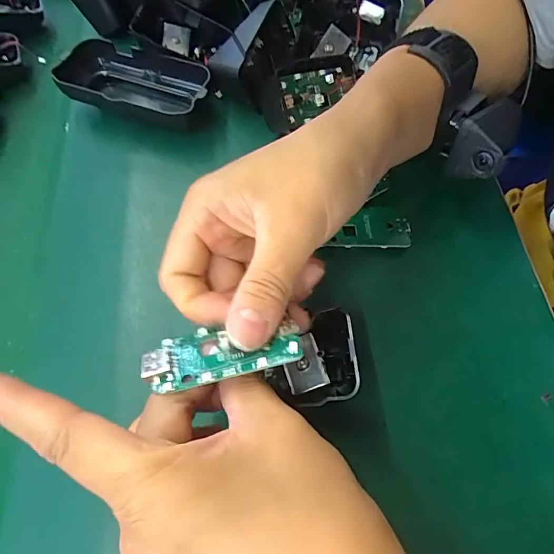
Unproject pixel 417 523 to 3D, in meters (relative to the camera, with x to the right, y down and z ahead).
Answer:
(0.069, 0.120, 0.205)

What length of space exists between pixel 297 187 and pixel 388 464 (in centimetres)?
15.5

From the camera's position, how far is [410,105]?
21.0cm

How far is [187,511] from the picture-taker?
0.12 metres

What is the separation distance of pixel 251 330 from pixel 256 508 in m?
0.06

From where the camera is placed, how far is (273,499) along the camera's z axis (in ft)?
0.41

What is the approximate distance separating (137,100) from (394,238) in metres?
0.22

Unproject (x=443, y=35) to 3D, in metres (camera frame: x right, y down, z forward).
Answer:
(0.093, -0.136, 0.236)

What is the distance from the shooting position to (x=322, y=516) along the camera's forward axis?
0.13m

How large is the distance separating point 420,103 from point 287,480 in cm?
18.8

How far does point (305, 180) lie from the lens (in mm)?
167

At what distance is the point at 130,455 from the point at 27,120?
0.31 metres

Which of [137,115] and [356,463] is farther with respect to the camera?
[137,115]

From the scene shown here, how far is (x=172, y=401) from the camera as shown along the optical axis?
6.28 inches

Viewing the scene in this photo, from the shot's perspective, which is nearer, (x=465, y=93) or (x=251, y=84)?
(x=465, y=93)

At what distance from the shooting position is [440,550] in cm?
19.6

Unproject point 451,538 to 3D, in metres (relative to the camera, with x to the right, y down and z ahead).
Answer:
(0.083, 0.124, 0.199)

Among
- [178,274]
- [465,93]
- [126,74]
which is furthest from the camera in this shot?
[126,74]

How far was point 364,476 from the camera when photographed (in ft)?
0.72

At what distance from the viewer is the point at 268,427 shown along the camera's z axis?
0.15m

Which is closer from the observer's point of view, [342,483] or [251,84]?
[342,483]

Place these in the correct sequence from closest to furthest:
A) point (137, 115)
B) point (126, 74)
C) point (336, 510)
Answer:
point (336, 510) < point (137, 115) < point (126, 74)
